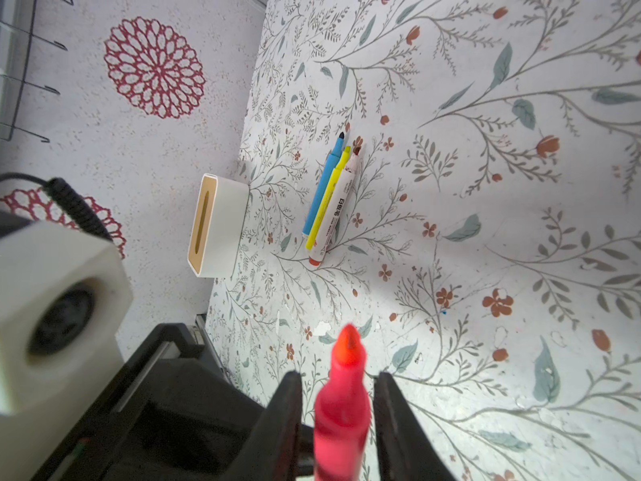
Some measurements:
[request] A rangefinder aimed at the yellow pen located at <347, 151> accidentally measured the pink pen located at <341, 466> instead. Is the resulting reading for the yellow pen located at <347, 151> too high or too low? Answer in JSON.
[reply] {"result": "too low"}
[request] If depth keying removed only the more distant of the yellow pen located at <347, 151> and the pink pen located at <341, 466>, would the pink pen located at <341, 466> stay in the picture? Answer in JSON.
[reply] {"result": "yes"}
